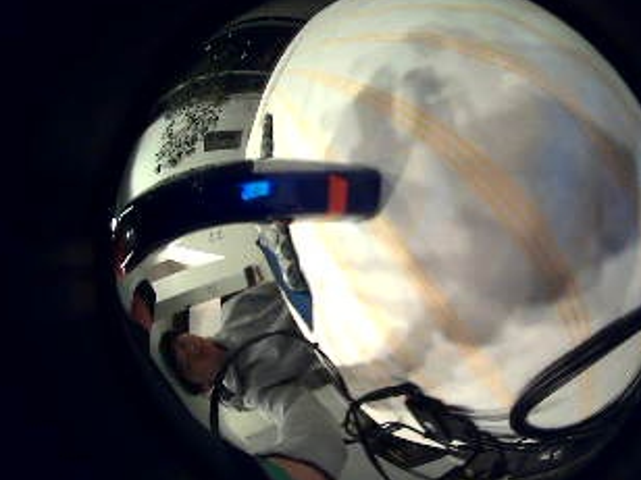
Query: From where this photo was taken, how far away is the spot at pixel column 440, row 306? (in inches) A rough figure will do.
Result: It's roughly 3 in from the lens.
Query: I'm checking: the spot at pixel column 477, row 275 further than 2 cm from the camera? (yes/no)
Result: yes
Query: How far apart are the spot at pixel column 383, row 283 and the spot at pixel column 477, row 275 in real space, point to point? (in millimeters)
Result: Just about 66 mm.
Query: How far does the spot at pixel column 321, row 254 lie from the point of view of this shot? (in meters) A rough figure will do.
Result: The depth is 0.18 m.
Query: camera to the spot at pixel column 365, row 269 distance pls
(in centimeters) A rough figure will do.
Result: Estimated at 12 cm.
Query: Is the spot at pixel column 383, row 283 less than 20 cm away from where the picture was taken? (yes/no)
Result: yes
